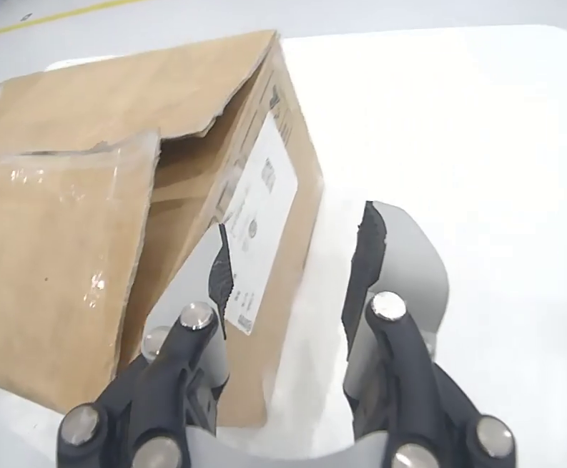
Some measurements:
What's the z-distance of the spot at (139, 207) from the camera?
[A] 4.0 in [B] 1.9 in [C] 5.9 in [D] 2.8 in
C
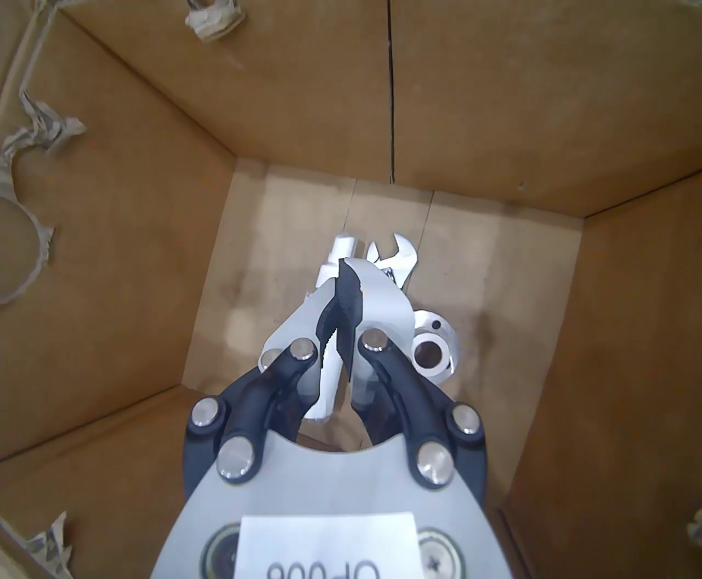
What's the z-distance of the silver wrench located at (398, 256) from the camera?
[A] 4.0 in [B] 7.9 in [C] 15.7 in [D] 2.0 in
B
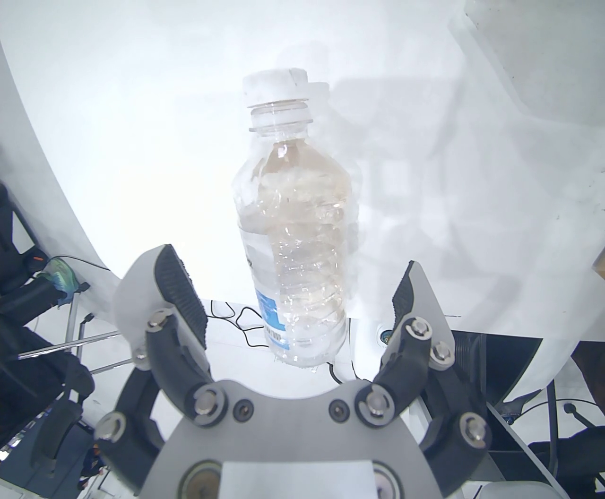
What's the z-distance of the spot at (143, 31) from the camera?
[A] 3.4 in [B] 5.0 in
B
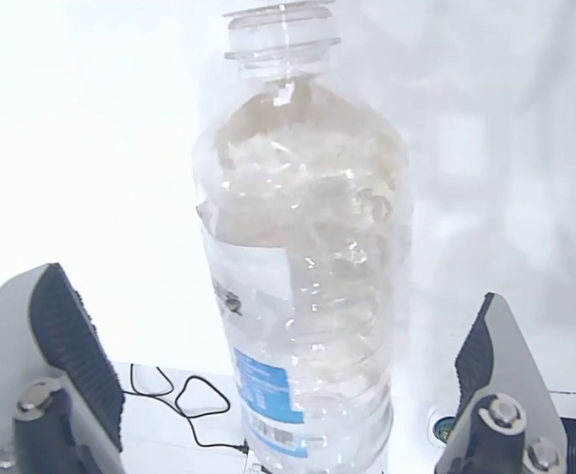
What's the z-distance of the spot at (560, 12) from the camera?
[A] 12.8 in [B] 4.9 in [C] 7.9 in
B
